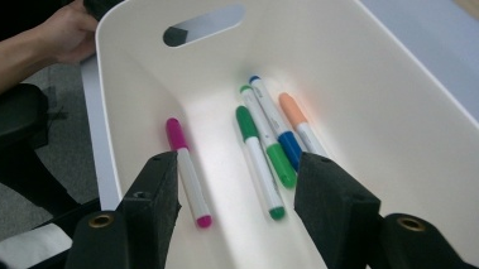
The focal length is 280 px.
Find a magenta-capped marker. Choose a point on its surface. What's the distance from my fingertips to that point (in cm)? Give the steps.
Where the fingertips would meet: pixel (232, 167), depth ~ 11.2 cm
Magenta-capped marker: pixel (202, 217), depth ~ 26.7 cm
Ahead = object depth - fingertip depth = 26.7 - 11.2 = 15.5 cm
Right of the fingertips ~ -1.7 cm
Down from the fingertips ~ 5.8 cm
Total distance = sqrt(ahead**2 + right**2 + down**2) = sqrt(15.5**2 + (-1.7)**2 + 5.8**2) = 16.6 cm
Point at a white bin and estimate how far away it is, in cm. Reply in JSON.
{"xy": [396, 129], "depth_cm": 19.3}
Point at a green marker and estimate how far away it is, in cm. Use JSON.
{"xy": [284, 169], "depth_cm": 27.1}
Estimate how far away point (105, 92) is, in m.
0.186
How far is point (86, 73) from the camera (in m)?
0.407
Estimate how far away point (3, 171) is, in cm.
42.2
